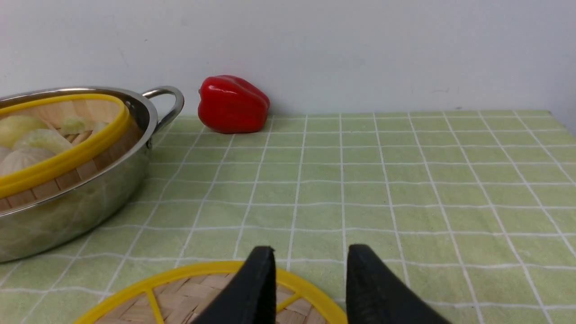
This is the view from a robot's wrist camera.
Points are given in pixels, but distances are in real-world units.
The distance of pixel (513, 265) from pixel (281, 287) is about 18.6 cm.
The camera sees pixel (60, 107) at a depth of 50.2 cm.
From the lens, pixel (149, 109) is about 44.8 cm away.
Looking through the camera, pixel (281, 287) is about 30.5 cm away.
